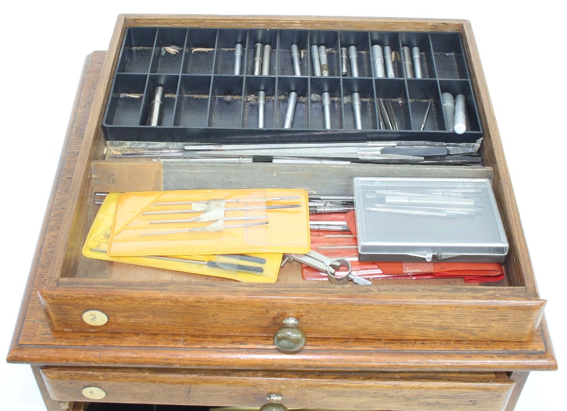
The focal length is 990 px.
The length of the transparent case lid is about 9.7 centimeters.
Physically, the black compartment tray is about 26.5 centimeters in length.
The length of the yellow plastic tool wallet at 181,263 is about 12.4 centimeters.
